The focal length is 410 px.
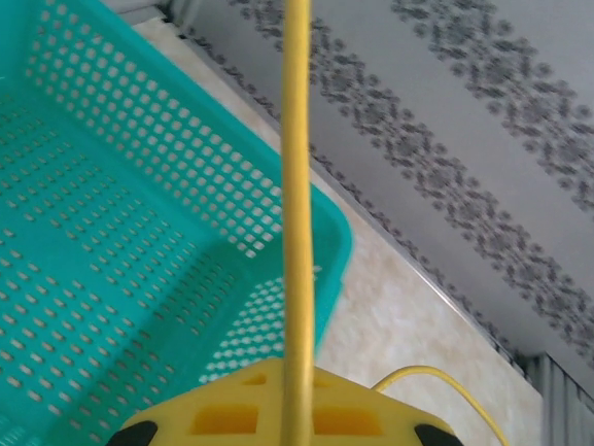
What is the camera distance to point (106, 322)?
289 mm

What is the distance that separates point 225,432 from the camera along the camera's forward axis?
0.071 m

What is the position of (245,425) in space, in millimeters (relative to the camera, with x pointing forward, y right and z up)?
(70, -9, -36)

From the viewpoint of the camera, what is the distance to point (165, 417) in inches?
2.53

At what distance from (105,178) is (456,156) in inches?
15.67

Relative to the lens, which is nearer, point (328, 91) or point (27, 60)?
point (27, 60)

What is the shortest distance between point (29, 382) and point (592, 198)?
22.05 inches

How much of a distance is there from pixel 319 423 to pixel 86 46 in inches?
13.20

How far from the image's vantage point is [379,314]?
0.452 meters

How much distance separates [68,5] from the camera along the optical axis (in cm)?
29.5

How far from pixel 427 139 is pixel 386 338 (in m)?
0.247

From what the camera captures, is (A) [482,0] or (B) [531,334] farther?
(B) [531,334]

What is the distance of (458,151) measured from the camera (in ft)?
1.644

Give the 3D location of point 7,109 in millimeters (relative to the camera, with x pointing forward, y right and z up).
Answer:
(323, -238, 93)

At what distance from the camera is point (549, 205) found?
487 mm

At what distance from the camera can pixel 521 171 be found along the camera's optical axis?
1.577 feet

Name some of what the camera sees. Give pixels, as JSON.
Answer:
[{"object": "yellow cable", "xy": [298, 187]}]

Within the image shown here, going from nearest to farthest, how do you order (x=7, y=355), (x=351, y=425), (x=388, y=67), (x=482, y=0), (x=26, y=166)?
(x=351, y=425) → (x=7, y=355) → (x=26, y=166) → (x=482, y=0) → (x=388, y=67)
